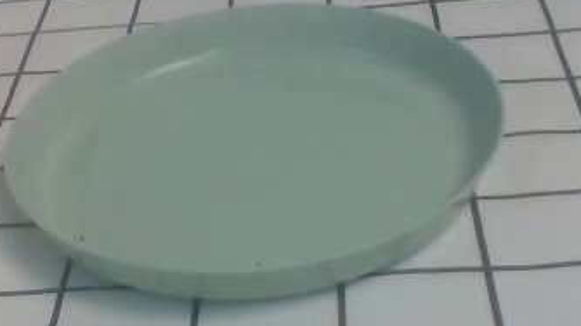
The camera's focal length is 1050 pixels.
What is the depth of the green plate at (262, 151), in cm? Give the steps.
True size ≈ 18.7 cm
Edge pixels: (7, 151), (493, 151)
Size in the image = 493 − 7 = 486 px
Depth = focal length × true size / size in the image = 1050 × 18.7 / 486 = 40.4 cm
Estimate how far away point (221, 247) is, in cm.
37.8
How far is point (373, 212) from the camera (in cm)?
38.4
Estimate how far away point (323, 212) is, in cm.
38.7
